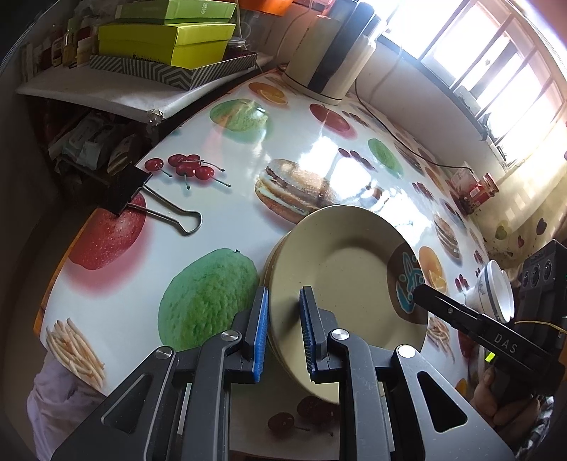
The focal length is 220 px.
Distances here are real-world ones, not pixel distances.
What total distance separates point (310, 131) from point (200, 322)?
0.28 metres

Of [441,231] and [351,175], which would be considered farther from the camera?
[441,231]

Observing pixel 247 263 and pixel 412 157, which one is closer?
pixel 247 263

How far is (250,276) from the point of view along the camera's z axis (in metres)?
0.16

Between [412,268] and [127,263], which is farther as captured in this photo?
[412,268]

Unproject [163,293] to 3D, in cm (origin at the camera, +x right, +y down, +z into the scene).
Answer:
(-8.1, 3.8, 12.9)

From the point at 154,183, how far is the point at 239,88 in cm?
23.7

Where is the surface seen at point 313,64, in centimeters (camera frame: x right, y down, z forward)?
(5.9, -32.6, 31.2)

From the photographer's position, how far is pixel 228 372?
6.5 centimetres

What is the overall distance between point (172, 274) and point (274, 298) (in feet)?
0.25

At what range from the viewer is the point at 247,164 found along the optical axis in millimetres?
213

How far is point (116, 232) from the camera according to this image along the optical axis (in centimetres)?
13.2

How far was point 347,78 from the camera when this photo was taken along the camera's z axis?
334 millimetres

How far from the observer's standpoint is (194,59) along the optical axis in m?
0.25

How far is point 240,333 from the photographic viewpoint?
80 mm

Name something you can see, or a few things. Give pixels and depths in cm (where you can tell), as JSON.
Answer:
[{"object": "table", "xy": [319, 149], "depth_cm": 27.4}, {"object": "white bowl", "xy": [496, 294]}]

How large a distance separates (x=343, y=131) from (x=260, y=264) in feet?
0.96

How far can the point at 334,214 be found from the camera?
155 millimetres
